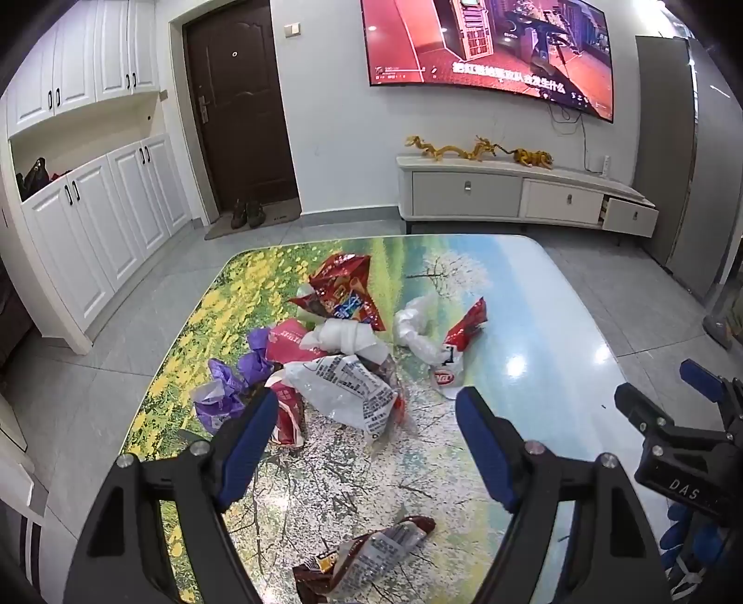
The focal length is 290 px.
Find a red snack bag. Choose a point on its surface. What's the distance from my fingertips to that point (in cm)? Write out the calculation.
Where the fingertips would meet: at (367, 387), depth: about 13.1 cm
Red snack bag: at (339, 282), depth: about 26.1 cm
Forward = object depth - fingertip depth = 26.1 - 13.1 = 13.0 cm
Right of the fingertips: about -2.6 cm
Down from the fingertips: about -6.3 cm
Straight-line distance = sqrt(forward^2 + right^2 + down^2) = sqrt(13.0^2 + (-2.6)^2 + (-6.3)^2) = 14.7 cm
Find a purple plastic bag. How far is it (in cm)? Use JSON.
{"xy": [254, 368], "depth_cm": 26.8}
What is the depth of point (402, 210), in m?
1.36
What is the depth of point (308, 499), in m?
0.19
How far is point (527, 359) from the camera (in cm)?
26.7
